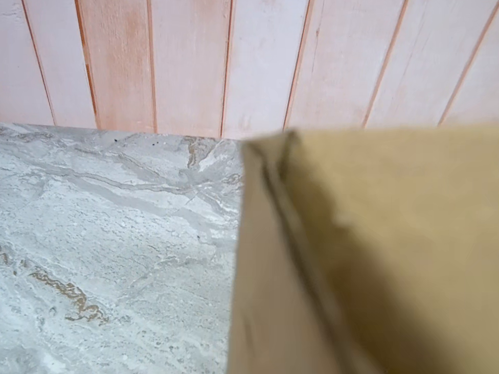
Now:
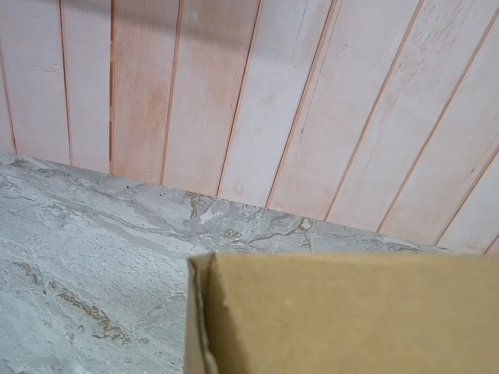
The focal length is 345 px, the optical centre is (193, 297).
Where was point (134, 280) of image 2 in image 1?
[118, 248]
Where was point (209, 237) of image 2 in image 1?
[210, 186]
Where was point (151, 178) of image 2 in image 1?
[143, 126]
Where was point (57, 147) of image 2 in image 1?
[36, 107]
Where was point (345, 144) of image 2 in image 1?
[376, 40]
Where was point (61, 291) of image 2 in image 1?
[33, 270]
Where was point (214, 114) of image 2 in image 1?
[205, 32]
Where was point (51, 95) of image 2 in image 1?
[17, 44]
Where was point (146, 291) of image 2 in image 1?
[131, 259]
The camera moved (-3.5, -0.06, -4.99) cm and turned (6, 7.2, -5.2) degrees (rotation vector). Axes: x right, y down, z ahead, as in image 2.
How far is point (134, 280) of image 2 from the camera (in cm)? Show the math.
Match in image 1: (118, 248)
Lens distortion: small
With the camera's turn undone = (118, 248) rotated by (-6, -7.2, 5.2) degrees = (75, 275)
Shift in x = 75 - 134 = -59 px
Pixels from centre = 75 - 193 = -118 px
Depth = (focal length × move right - pixels from centre × move ahead) / shift = (345 × (-3.5) - (-118) × (-4.99)) / (-59) = (-1207.5 - 588.82) / (-59) = -1796.32 / (-59) = 30.4 cm
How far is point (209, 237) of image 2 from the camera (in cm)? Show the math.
Match in image 1: (210, 186)
Lens distortion: small, but non-square pixels can throw off triangulation
Estimated depth ≈ 36.7 cm
